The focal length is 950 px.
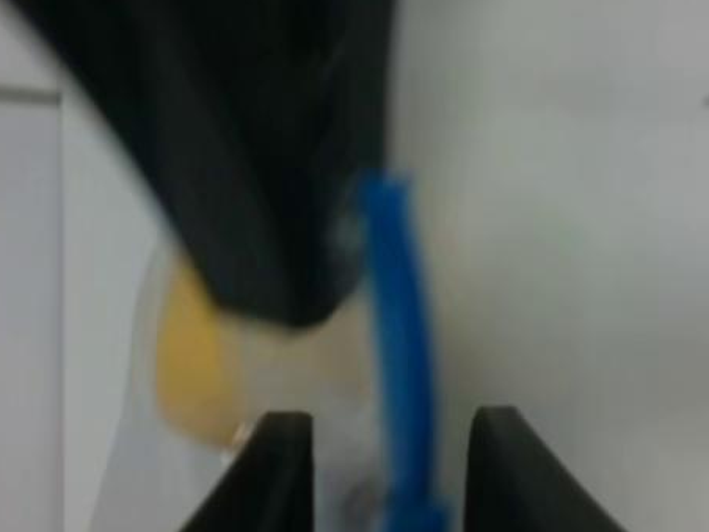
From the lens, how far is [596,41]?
212mm

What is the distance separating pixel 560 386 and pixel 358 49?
13.2 centimetres

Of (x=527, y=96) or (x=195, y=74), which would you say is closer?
(x=195, y=74)

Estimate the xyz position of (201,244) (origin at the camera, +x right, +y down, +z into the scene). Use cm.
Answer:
(-1.9, -0.3, 12.1)

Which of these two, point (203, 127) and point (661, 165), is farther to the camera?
point (661, 165)

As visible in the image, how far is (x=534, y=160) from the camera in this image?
0.23m

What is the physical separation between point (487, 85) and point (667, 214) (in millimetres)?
58

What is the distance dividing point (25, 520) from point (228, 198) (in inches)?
16.47

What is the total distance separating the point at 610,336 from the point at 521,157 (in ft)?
0.16

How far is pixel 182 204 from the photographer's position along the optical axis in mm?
119

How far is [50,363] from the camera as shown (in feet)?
1.58

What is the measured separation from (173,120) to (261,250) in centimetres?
1.8

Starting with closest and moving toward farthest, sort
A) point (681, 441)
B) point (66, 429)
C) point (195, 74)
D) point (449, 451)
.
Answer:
point (195, 74), point (681, 441), point (449, 451), point (66, 429)

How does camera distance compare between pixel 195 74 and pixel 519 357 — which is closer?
pixel 195 74

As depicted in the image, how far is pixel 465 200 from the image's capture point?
0.786 ft

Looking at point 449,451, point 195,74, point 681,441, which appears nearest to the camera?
point 195,74

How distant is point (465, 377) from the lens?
24.1 cm

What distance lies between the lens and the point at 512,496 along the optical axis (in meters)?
0.10

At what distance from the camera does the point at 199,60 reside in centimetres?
10.4

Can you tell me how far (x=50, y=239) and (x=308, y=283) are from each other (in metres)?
0.39

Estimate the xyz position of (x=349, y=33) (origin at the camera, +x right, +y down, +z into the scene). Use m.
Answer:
(-0.001, -0.026, 0.108)

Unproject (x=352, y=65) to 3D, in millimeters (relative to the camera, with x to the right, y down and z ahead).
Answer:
(0, -23, 110)

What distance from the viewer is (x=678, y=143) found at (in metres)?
0.20
